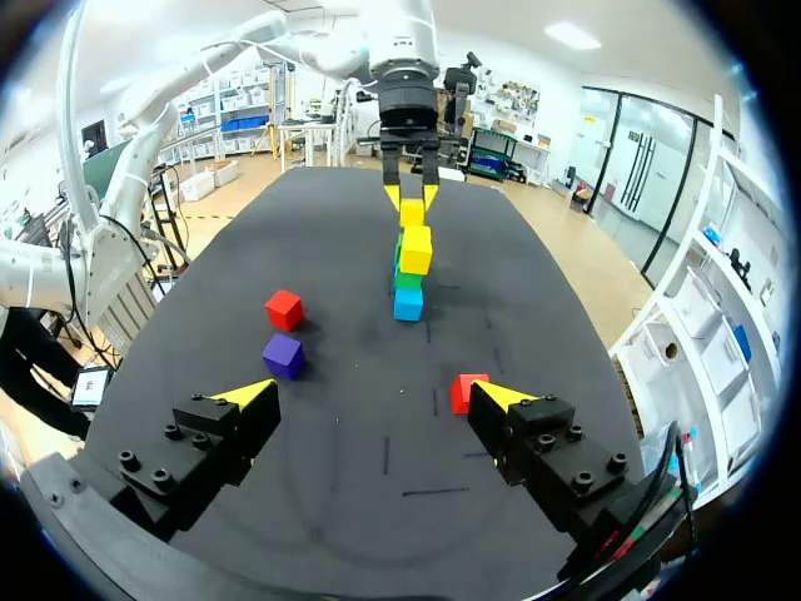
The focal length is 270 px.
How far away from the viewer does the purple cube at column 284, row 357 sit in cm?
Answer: ~22.6 centimetres
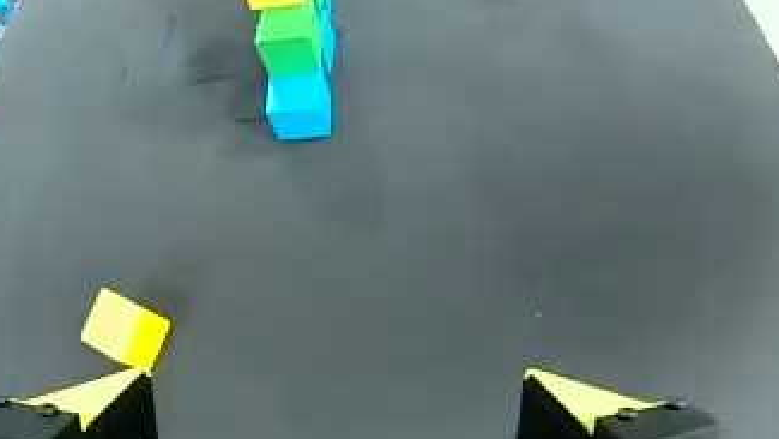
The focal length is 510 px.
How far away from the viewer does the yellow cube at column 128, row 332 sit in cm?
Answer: ~22.8 centimetres
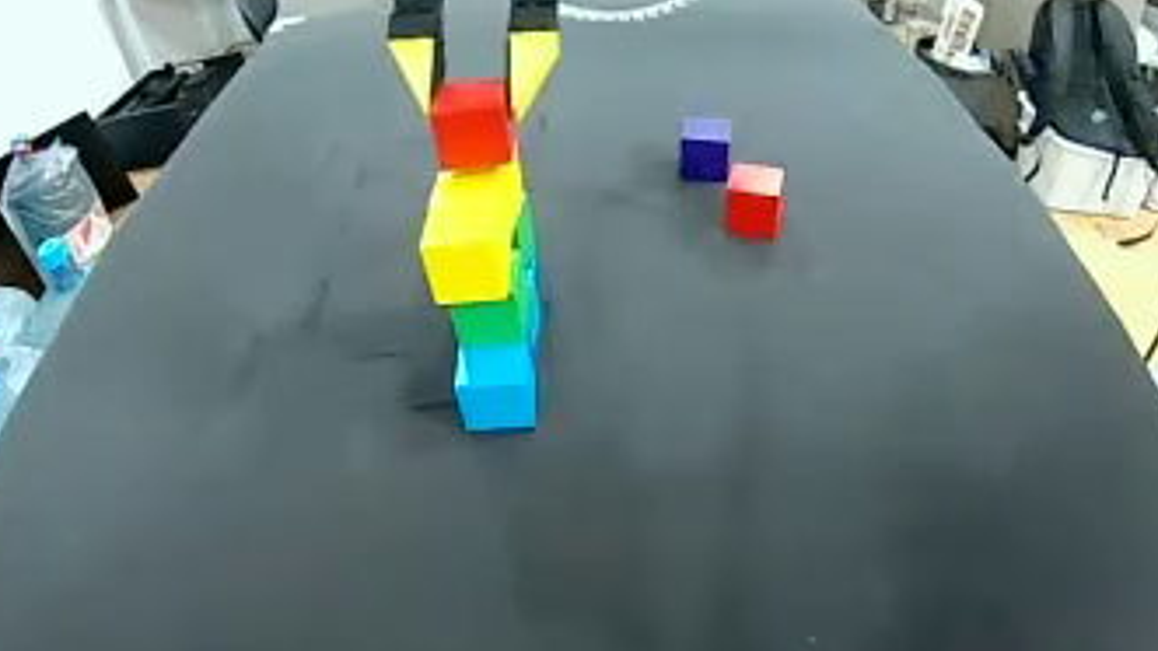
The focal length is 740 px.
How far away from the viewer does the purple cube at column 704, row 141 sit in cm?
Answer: ~41.8 centimetres
